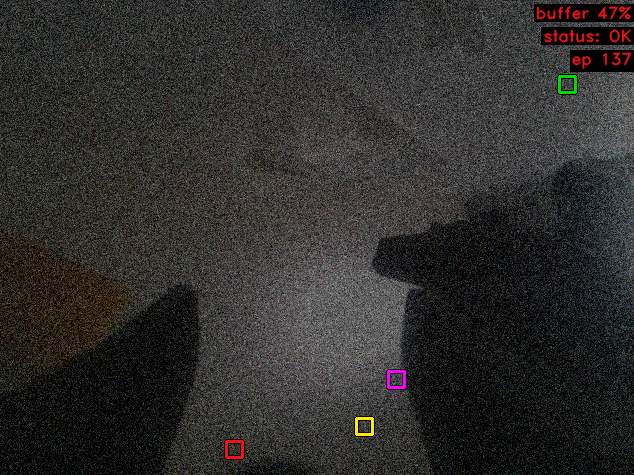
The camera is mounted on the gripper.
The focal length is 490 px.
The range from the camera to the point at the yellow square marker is 52.2 cm.
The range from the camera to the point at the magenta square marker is 65.3 cm.
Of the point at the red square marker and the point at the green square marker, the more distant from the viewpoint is the point at the green square marker.
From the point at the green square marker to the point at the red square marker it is 113.3 cm.
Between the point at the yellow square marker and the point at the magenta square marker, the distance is 14.3 cm.
